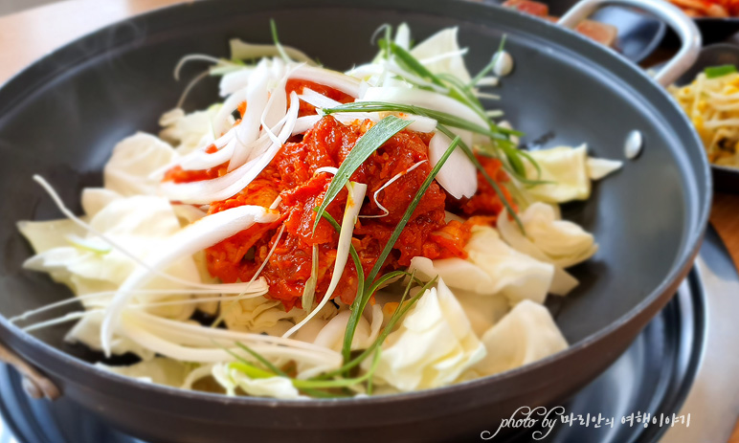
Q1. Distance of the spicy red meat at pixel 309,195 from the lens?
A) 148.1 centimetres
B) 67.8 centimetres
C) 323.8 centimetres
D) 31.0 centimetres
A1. D

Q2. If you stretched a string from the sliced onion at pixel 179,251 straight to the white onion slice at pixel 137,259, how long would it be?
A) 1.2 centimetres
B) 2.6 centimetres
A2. B

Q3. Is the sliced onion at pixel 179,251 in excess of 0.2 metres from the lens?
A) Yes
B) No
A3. A

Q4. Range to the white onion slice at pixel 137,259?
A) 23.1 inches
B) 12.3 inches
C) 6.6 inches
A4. B

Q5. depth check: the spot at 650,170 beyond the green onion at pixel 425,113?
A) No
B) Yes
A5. B

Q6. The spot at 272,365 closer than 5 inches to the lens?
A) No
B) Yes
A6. A

